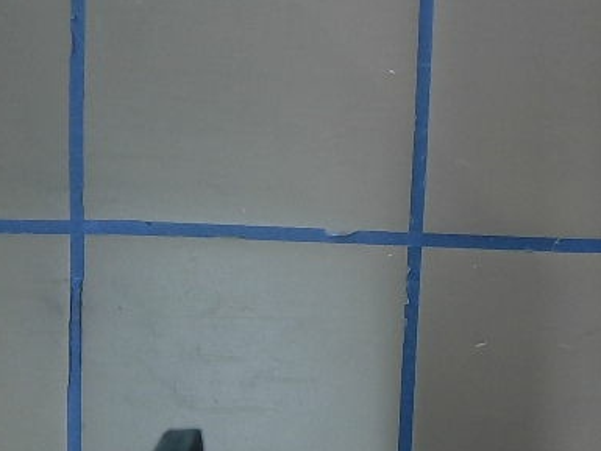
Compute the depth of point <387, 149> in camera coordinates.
About 50.7 centimetres
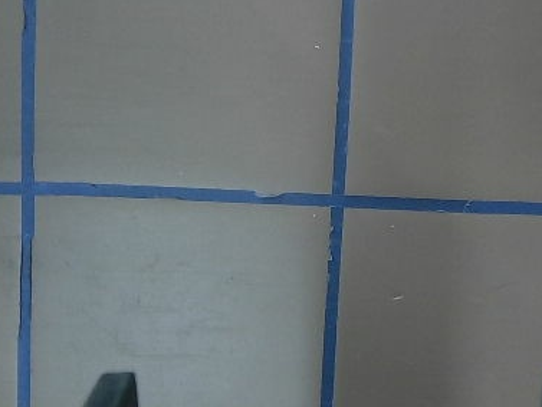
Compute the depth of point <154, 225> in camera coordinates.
About 51.9 centimetres
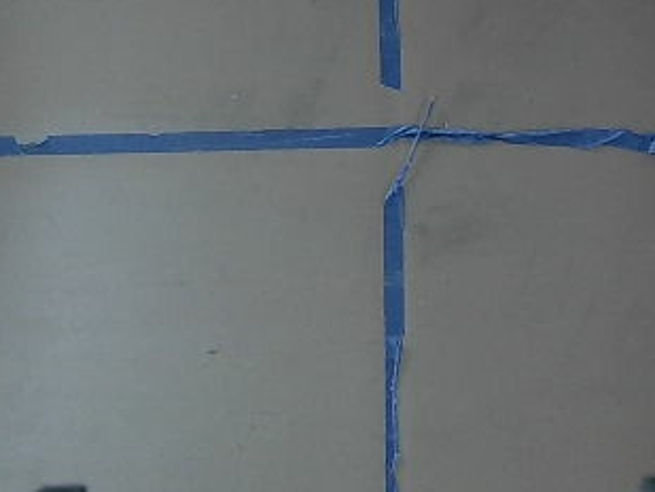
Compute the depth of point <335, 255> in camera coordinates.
About 49.3 centimetres
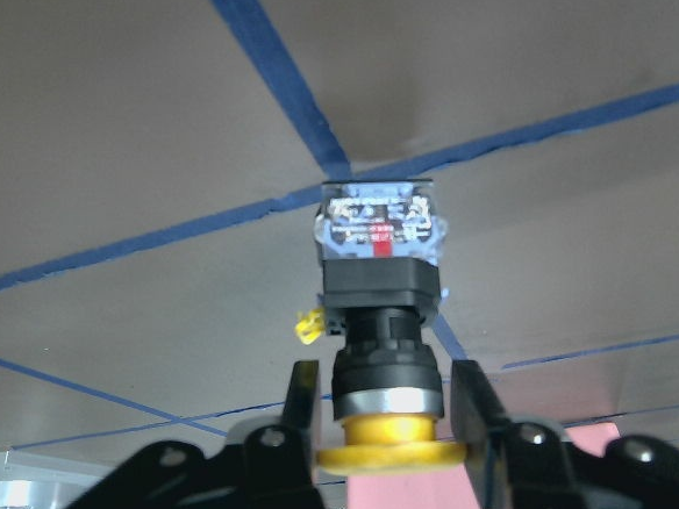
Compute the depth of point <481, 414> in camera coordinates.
About 11.7 centimetres
